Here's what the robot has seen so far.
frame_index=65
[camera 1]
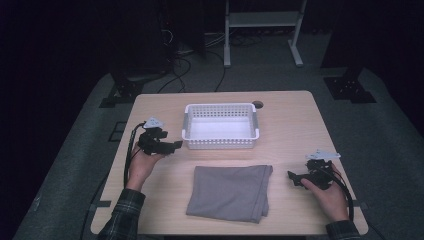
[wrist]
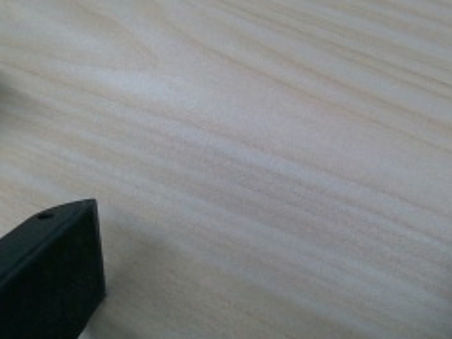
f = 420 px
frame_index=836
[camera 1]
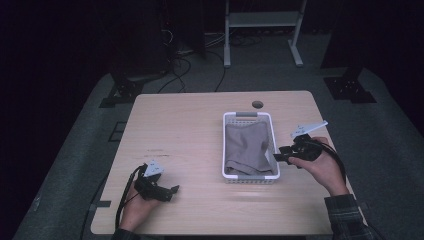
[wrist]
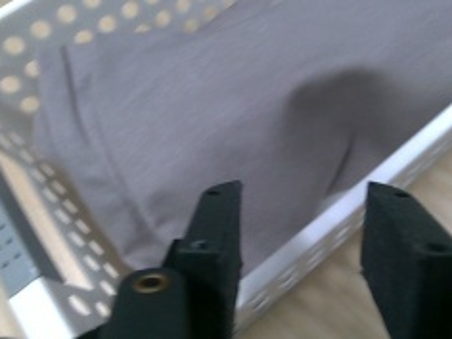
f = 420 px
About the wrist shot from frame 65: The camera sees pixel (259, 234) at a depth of 10 centimetres.
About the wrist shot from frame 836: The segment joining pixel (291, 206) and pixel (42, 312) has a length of 11 centimetres.
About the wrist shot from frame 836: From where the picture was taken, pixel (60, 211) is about 20 centimetres away.
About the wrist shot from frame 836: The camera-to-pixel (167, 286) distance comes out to 7 centimetres.
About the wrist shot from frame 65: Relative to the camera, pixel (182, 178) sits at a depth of 11 centimetres.
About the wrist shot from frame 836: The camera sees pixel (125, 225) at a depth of 18 centimetres.
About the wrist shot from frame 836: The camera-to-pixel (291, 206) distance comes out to 18 centimetres.
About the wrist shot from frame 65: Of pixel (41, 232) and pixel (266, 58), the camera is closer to pixel (41, 232).
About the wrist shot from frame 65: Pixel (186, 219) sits 11 centimetres from the camera.
